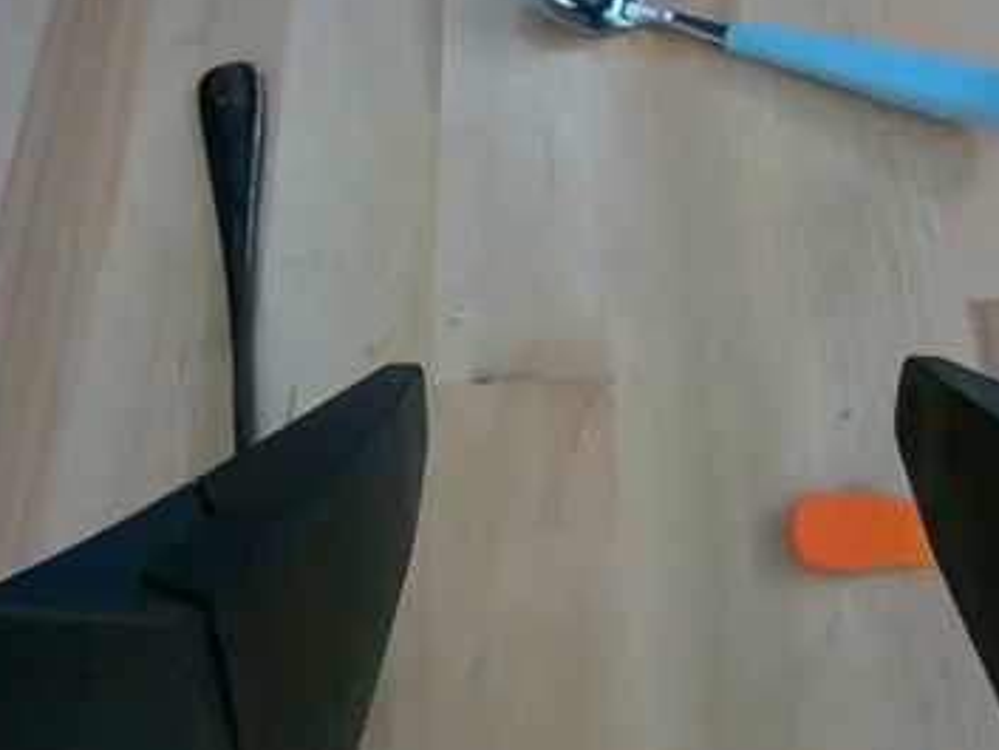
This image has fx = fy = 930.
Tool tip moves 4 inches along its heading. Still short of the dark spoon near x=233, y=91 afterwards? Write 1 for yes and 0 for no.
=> 1
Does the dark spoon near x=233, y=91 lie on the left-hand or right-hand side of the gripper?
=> left
